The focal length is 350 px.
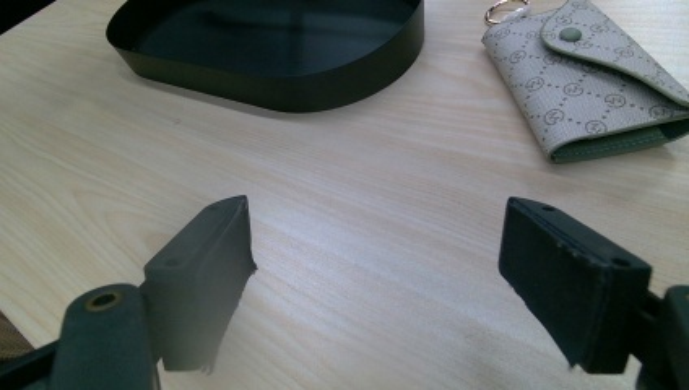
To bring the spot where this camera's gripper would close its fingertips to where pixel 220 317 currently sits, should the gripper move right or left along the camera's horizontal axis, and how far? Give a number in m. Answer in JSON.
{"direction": "left", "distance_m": 0.036}

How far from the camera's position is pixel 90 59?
1.158ft

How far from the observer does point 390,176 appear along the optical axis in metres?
0.19

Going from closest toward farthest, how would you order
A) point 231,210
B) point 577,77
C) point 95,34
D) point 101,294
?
point 101,294, point 231,210, point 577,77, point 95,34

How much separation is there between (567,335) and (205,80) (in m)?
0.26

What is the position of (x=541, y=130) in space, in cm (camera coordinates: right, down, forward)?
(9.6, -3.1, 17.1)

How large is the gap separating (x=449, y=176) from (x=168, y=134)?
0.20 m

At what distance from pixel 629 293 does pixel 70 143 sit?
342 mm

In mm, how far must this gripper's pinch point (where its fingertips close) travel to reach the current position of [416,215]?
68

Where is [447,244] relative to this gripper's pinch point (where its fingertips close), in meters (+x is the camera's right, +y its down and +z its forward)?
(0.039, 0.016, 0.050)

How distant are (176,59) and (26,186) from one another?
0.15 meters

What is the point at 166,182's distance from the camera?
8.82 inches

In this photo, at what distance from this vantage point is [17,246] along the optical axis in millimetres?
219

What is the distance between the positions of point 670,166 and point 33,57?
21.93 inches

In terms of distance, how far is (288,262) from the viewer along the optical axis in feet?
0.57

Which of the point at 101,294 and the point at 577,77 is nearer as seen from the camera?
the point at 101,294

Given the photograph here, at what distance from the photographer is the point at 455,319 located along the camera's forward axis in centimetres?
14.3

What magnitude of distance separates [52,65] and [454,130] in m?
0.41

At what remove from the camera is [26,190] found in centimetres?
24.9

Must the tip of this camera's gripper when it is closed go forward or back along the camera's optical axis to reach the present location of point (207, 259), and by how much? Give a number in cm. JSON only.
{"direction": "back", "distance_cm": 4.4}

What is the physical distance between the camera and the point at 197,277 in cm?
6.5

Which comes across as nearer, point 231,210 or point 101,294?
point 101,294

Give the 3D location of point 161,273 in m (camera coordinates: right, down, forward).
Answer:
(-0.032, 0.014, 0.063)

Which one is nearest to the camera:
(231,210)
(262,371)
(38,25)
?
(231,210)

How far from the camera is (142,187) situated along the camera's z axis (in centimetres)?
22.6

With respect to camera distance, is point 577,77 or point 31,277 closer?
point 577,77

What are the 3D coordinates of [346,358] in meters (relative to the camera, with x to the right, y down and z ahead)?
(0.001, 0.067, 0.143)
